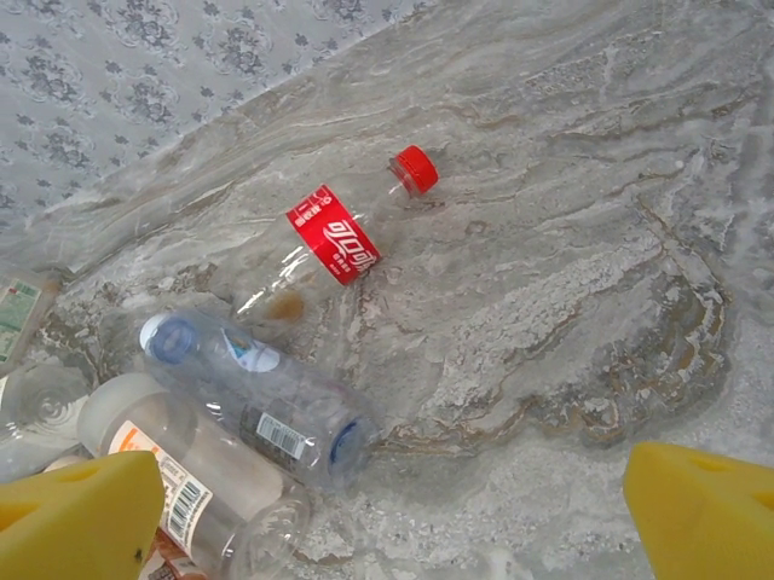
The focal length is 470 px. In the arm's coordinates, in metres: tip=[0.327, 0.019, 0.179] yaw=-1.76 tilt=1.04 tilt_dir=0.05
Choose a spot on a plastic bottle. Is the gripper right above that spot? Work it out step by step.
Plastic bottle: pixel (237, 514)
Spot straight below the gripper: (524, 530)
Gap right in the picture ≈ -0.130 m
Gap up in the picture ≈ 0.010 m
Picture right, in the arm's axes = (cos(yaw), sin(yaw)) = (cos(-1.76), sin(-1.76)) = (-0.188, -0.982)
Picture up, in the arm's axes = (-sin(yaw), cos(yaw)) = (0.982, -0.188)
Move = gap right * picture right + gap up * picture up = -0.130 * (-0.188, -0.982) + 0.010 * (0.982, -0.188) = (0.034, 0.126) m
Goal = tip + move = (0.327, 0.019) + (0.034, 0.126) = (0.361, 0.145) m
Length of the move = sqrt(0.034^2 + 0.126^2) = 0.131 m
Lined up (within 0.02 m)? 0.131 >= 0.02, so no
